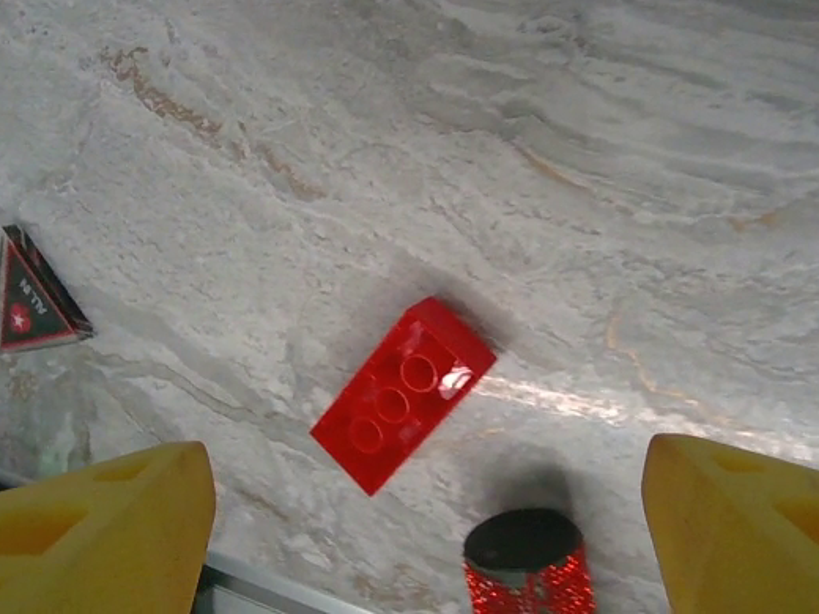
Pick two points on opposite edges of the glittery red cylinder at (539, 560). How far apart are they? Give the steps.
Real size: about 3.7 cm
Edge pixels: (463, 560), (586, 560)
Apparent size = 586 - 463 = 123 px
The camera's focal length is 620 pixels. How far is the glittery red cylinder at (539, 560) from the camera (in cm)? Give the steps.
Distance = focal length * real size / apparent size = 620 * 3.7 / 123 = 18.7 cm
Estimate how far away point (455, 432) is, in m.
0.220
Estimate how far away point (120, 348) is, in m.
0.284
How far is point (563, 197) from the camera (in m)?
0.194
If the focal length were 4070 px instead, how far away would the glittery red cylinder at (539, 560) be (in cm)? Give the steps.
Distance = focal length * real size / apparent size = 4070 * 3.7 / 123 = 122.4 cm
